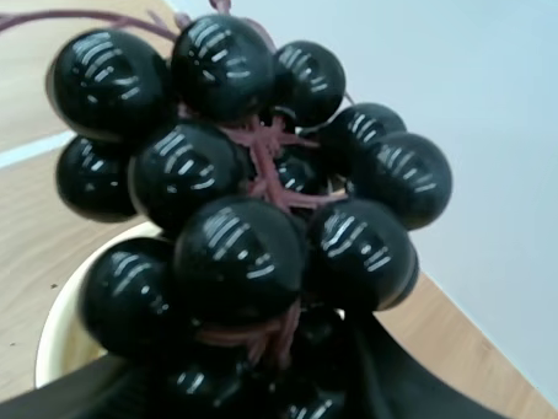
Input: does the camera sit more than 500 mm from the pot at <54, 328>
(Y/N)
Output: N
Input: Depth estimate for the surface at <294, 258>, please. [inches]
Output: About 3.4 in from the camera.
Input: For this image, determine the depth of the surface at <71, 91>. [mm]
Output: Roughly 92 mm.
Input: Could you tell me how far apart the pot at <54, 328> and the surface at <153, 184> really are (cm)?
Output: 17.5 cm
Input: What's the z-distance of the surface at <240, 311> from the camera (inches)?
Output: Estimated at 3.3 in.
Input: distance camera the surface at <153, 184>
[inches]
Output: Estimated at 3.6 in.
